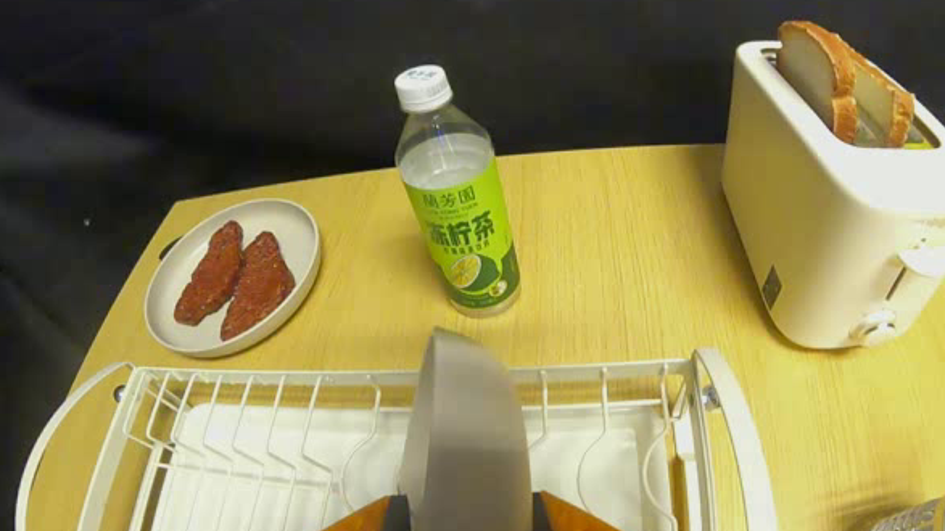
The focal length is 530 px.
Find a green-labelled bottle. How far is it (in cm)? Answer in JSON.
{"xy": [459, 201], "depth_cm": 31.2}
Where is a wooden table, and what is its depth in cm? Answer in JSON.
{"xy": [651, 240], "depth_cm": 42.6}
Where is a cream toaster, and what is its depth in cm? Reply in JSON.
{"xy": [844, 206], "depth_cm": 22.7}
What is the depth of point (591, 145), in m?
0.588
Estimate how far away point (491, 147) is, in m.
0.312
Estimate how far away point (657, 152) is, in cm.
50.3
